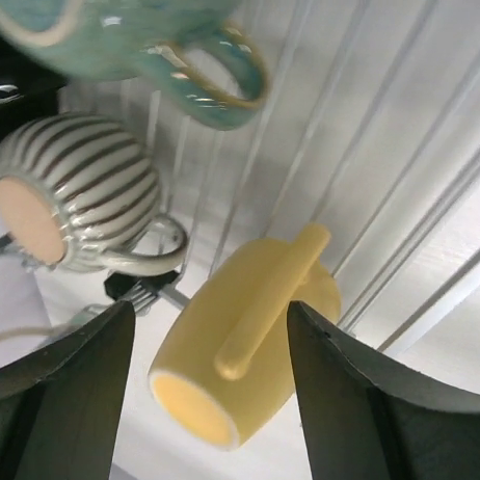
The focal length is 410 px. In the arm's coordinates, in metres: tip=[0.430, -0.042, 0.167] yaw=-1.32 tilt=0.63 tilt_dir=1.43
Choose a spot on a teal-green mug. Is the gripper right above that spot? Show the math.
Teal-green mug: at (97, 40)
Going straight down, the gripper lands at: (341, 170)
Gap right in the image: about -0.059 m
Gap up in the image: about 0.080 m
Image right, in the arm's axes = (cos(yaw), sin(yaw)) = (cos(-1.32), sin(-1.32)) = (0.248, -0.969)
Image up, in the arm's axes = (-sin(yaw), cos(yaw)) = (0.969, 0.248)
Move = gap right * image right + gap up * image up = -0.059 * (0.248, -0.969) + 0.080 * (0.969, 0.248) = (0.063, 0.077) m
Goal = tip + move = (0.430, -0.042) + (0.063, 0.077) = (0.493, 0.035) m
Distance to move = sqrt(0.063^2 + 0.077^2) = 0.099 m
Lined up (within 0.02 m)? 0.099 >= 0.02, so no
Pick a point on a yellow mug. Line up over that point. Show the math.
Yellow mug: at (221, 377)
Going straight down, the gripper lands at: (341, 170)
Gap right in the image: about 0.001 m
Gap up in the image: about -0.051 m
Image right, in the arm's axes = (cos(yaw), sin(yaw)) = (cos(-1.32), sin(-1.32)) = (0.248, -0.969)
Image up, in the arm's axes = (-sin(yaw), cos(yaw)) = (0.969, 0.248)
Move = gap right * image right + gap up * image up = 0.001 * (0.248, -0.969) + (-0.051) * (0.969, 0.248) = (-0.049, -0.014) m
Goal = tip + move = (0.430, -0.042) + (-0.049, -0.014) = (0.381, -0.056) m
Distance to move = sqrt((-0.049)^2 + (-0.014)^2) = 0.051 m
Already lined up (within 0.02 m)? 0.051 >= 0.02, so no
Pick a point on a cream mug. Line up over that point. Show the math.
Cream mug: at (76, 181)
Going straight down, the gripper lands at: (341, 170)
Gap right in the image: about -0.114 m
Gap up in the image: about 0.000 m
Image right, in the arm's axes = (cos(yaw), sin(yaw)) = (cos(-1.32), sin(-1.32)) = (0.248, -0.969)
Image up, in the arm's axes = (-sin(yaw), cos(yaw)) = (0.969, 0.248)
Move = gap right * image right + gap up * image up = -0.114 * (0.248, -0.969) + 0.000 * (0.969, 0.248) = (-0.028, 0.110) m
Goal = tip + move = (0.430, -0.042) + (-0.028, 0.110) = (0.402, 0.068) m
Distance to move = sqrt((-0.028)^2 + 0.110^2) = 0.114 m
Already lined up (within 0.02 m)? 0.114 >= 0.02, so no
